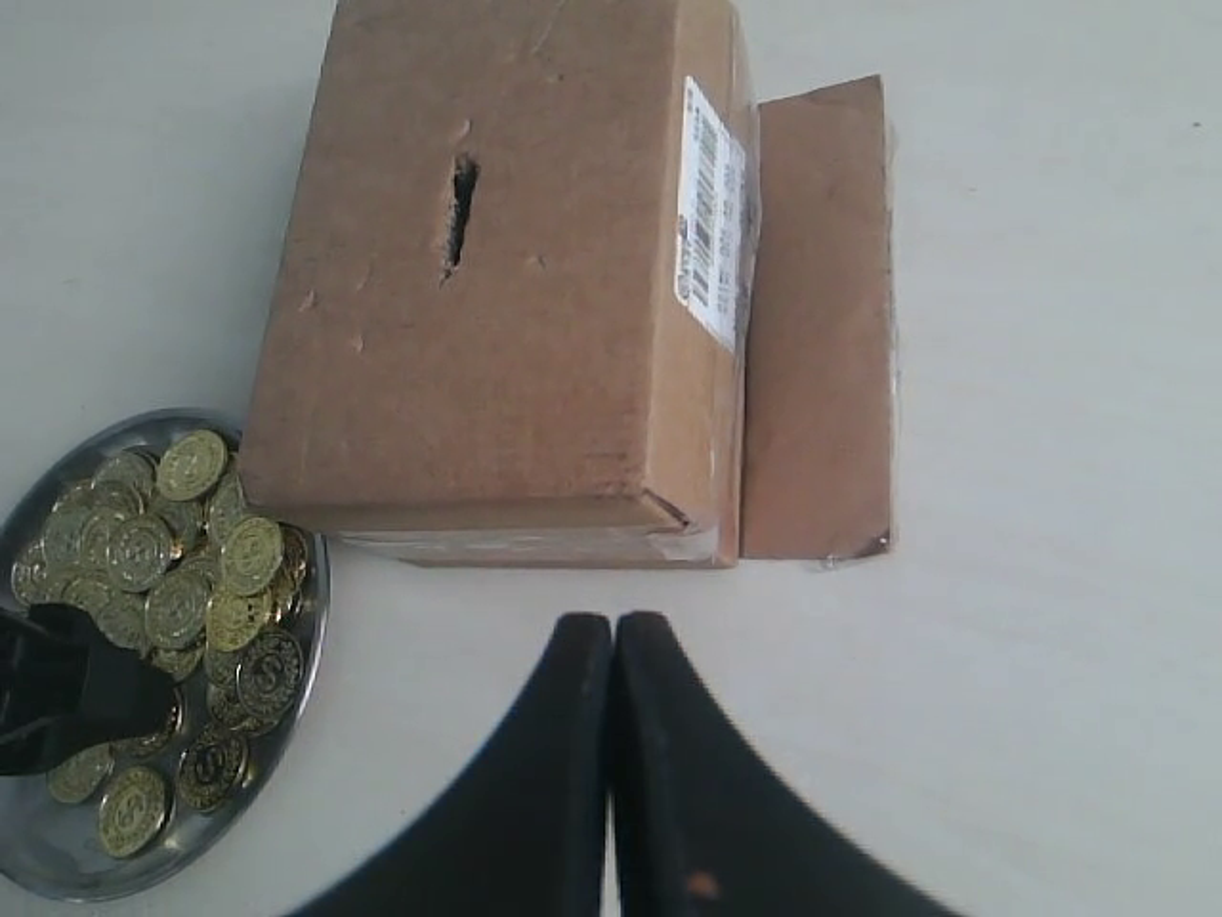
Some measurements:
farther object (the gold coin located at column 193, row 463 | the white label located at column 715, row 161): gold coin
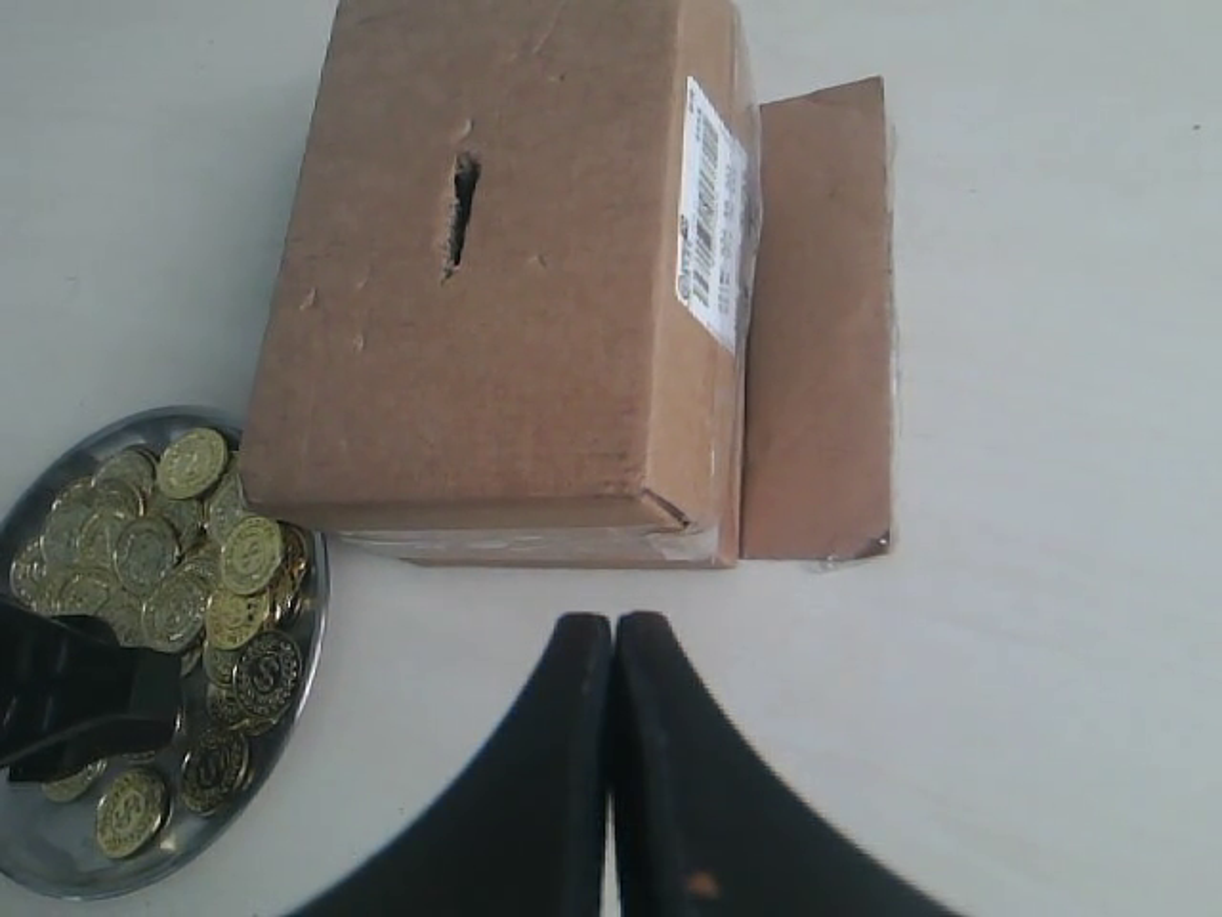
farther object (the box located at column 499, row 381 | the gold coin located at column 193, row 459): gold coin
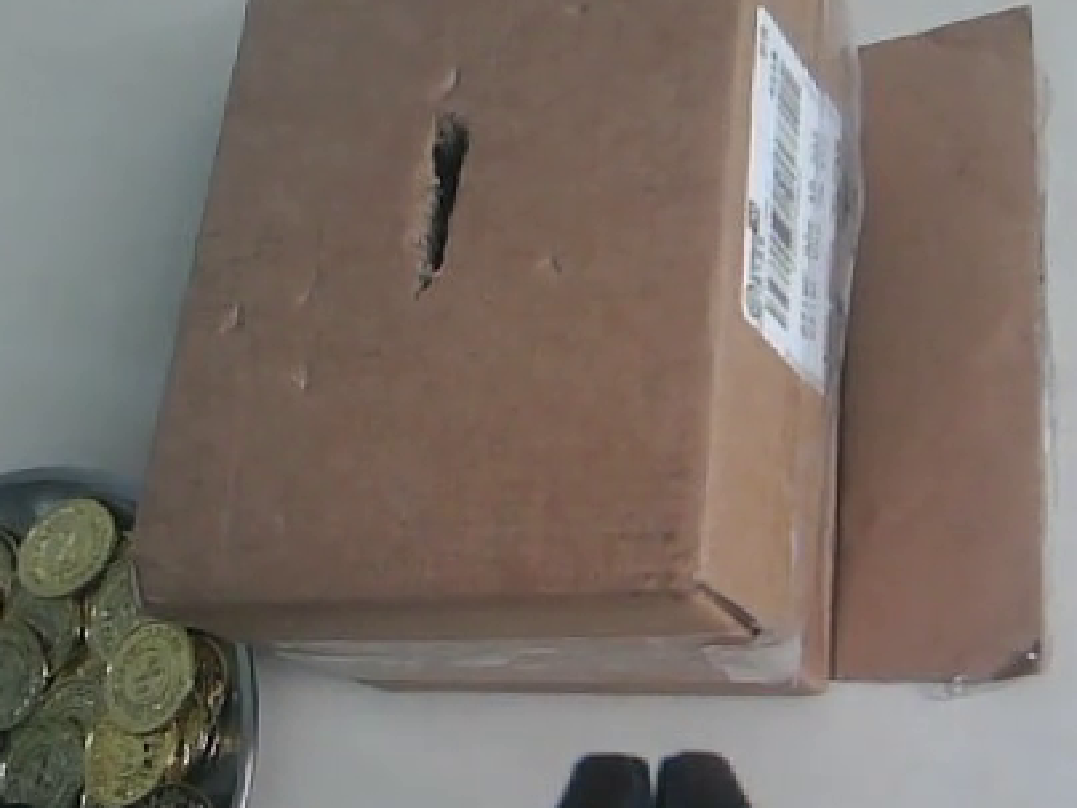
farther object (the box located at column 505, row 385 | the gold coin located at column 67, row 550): gold coin
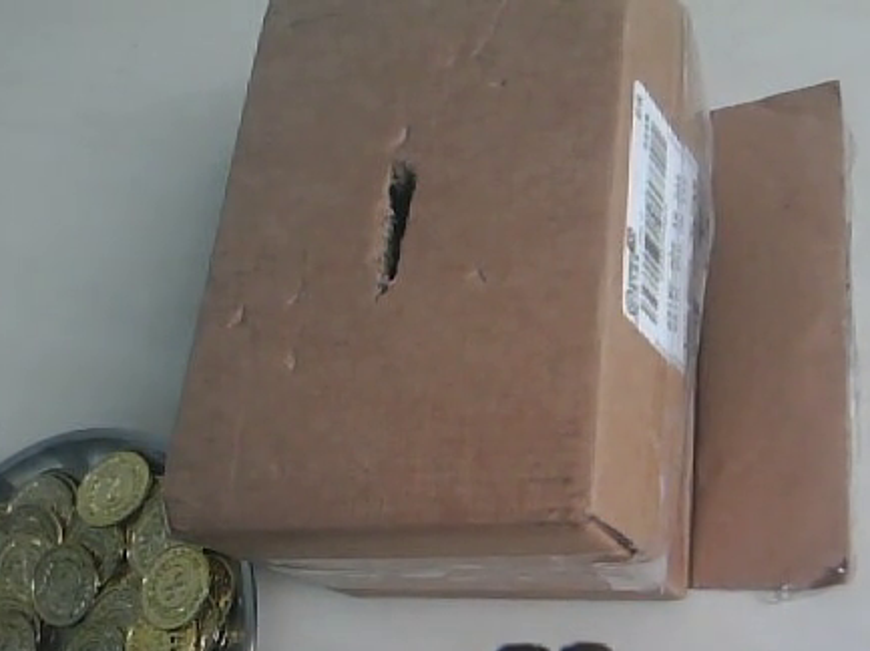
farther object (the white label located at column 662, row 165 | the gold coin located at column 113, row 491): gold coin
